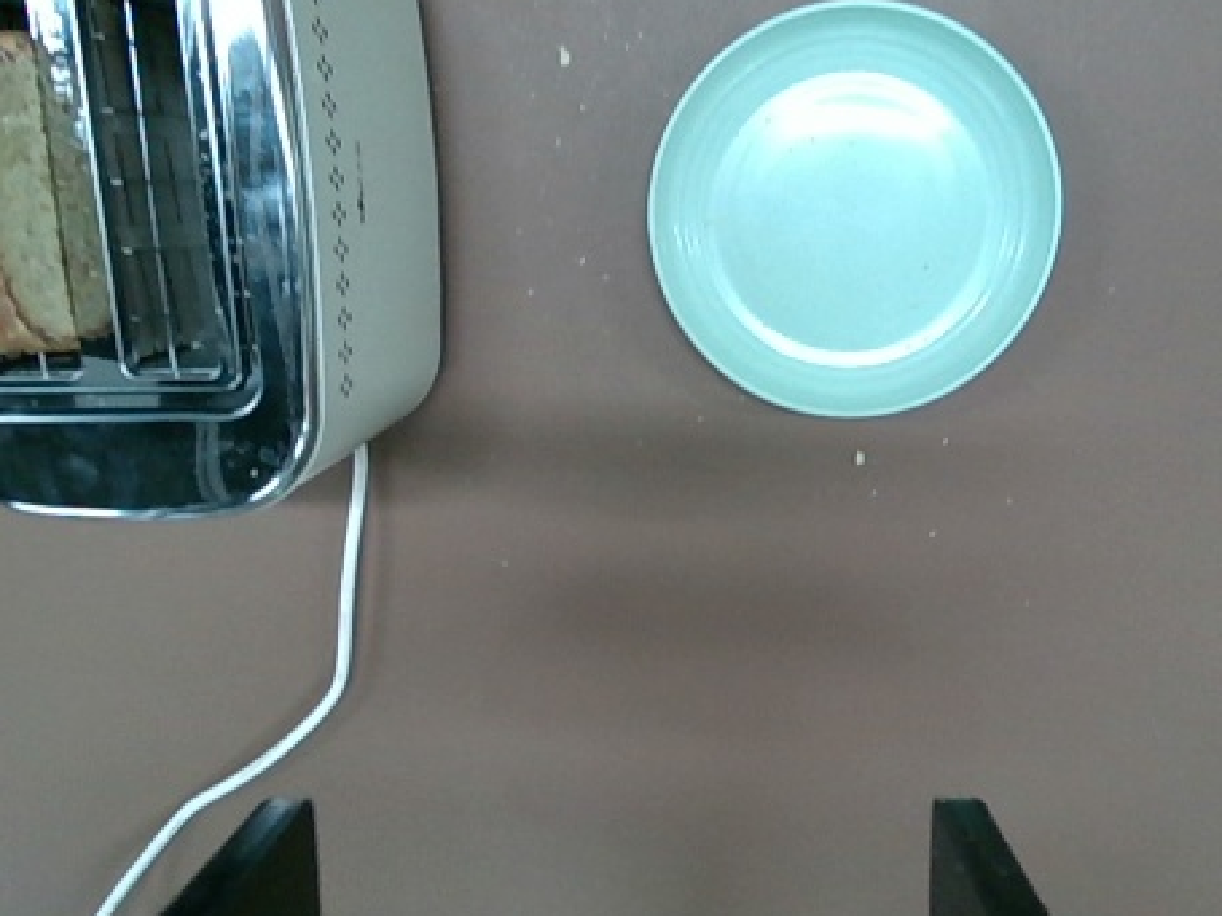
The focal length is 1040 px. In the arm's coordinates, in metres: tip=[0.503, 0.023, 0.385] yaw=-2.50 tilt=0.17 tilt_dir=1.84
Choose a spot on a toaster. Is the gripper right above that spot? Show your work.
Toaster: at (221, 25)
Going straight down, the gripper lands at: (718, 369)
Gap right in the picture ≈ -0.158 m
Gap up in the picture ≈ 0.149 m
Picture right, in the arm's axes = (cos(yaw), sin(yaw)) = (cos(-2.50), sin(-2.50)) = (-0.801, -0.598)
Picture up, in the arm's axes = (-sin(yaw), cos(yaw)) = (0.598, -0.801)
Move = gap right × picture right + gap up × picture up = -0.158 × (-0.801, -0.598) + 0.149 × (0.598, -0.801) = (0.216, -0.025) m
New position = tip + move = (0.503, 0.023) + (0.216, -0.025) = (0.719, -0.002) m
Distance to move = √(0.216² + (-0.025)²) = 0.217 m
Lined up (within 0.02 m)? 0.217 ≥ 0.02, so no
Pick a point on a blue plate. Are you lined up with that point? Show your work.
Blue plate: at (855, 186)
Going straight down, the gripper lands at: (718, 369)
Gap right in the picture ≈ 0.069 m
Gap up in the picture ≈ 0.089 m
Picture right, in the arm's axes = (cos(yaw), sin(yaw)) = (cos(-2.50), sin(-2.50)) = (-0.801, -0.598)
Picture up, in the arm's axes = (-sin(yaw), cos(yaw)) = (0.598, -0.801)
Move = gap right × picture right + gap up × picture up = 0.069 × (-0.801, -0.598) + 0.089 × (0.598, -0.801) = (-0.002, -0.113) m
New position = tip + move = (0.503, 0.023) + (-0.002, -0.113) = (0.501, -0.090) m
Distance to move = √((-0.002)² + (-0.113)²) = 0.113 m
Lined up (within 0.02 m)? 0.113 ≥ 0.02, so no
